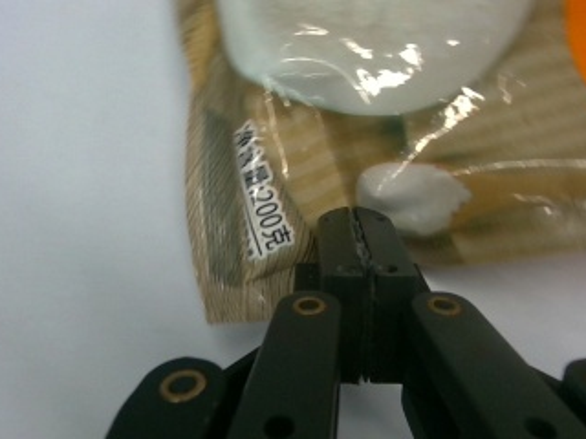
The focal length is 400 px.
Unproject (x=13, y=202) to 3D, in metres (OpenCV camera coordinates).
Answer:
(-0.090, -0.006, 0.133)

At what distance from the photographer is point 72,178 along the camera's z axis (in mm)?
134

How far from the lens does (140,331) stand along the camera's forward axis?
0.389ft

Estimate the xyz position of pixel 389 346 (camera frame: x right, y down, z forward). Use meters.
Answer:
(0.018, 0.024, 0.075)

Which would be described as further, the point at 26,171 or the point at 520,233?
the point at 26,171

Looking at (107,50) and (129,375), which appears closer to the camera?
(129,375)

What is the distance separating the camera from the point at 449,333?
62 mm

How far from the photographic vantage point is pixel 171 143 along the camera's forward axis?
135 mm

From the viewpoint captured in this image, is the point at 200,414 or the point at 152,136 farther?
the point at 152,136

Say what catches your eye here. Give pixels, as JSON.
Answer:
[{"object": "bag", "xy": [440, 138]}]

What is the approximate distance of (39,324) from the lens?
12.1 centimetres

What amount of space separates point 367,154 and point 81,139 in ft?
0.32

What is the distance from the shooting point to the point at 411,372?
71 mm

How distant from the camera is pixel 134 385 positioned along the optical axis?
0.12 meters

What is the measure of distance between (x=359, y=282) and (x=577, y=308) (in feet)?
0.26

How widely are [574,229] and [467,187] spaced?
26 mm

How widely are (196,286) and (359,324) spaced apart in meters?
0.05

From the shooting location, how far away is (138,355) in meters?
0.12
